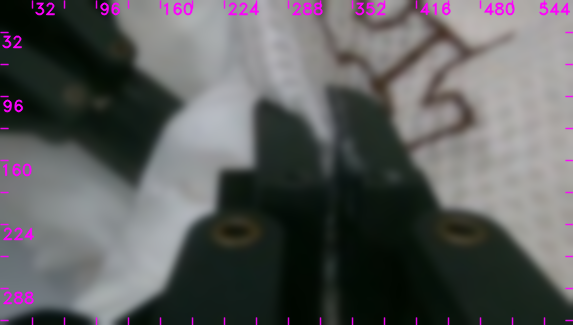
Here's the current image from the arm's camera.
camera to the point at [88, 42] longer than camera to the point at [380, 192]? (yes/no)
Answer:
Yes.
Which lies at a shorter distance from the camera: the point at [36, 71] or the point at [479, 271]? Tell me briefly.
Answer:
The point at [479, 271].
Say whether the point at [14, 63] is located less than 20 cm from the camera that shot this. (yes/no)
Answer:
Yes.
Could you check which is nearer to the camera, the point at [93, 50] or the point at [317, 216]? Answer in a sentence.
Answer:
The point at [317, 216] is closest.
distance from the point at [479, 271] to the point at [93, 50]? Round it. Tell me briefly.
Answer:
Straight line: 12 cm.
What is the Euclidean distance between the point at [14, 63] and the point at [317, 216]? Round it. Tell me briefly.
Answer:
Roughly 9 cm.
